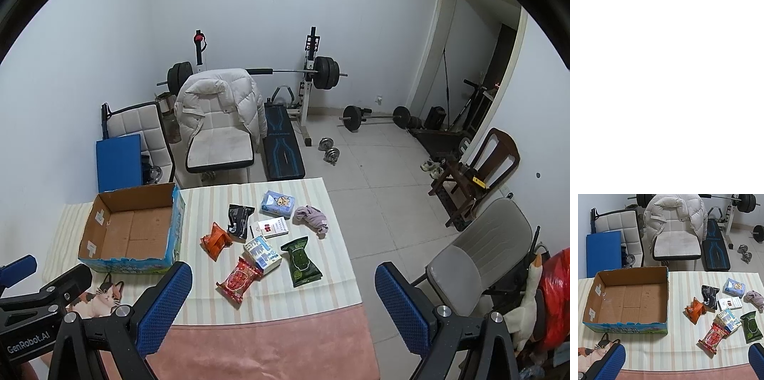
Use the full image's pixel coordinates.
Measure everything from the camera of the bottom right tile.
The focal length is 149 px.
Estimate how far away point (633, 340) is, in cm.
51.3
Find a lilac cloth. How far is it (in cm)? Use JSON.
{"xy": [755, 299], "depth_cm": 63.0}
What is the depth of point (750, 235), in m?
2.176
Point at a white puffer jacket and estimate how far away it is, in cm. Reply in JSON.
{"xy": [682, 211], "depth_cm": 117.1}
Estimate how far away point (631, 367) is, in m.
0.459
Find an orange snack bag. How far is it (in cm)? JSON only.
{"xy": [695, 309], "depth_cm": 57.7}
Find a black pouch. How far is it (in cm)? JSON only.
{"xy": [710, 297], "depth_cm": 62.9}
